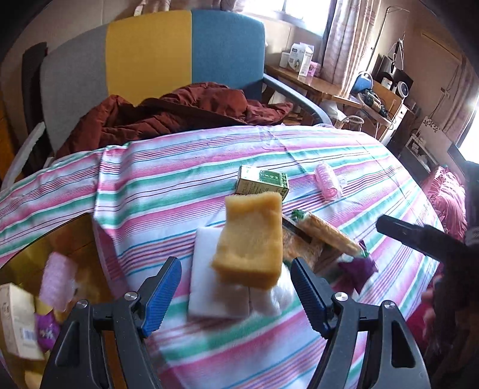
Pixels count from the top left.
The yellow sponge sits, compared with the striped cloth at column 148, row 193, to the right in the photo.
Vertical direction in the photo, the striped cloth at column 148, row 193 to the yellow sponge: down.
the striped cloth at column 148, row 193 is the destination; in depth from the camera, the yellow sponge goes farther
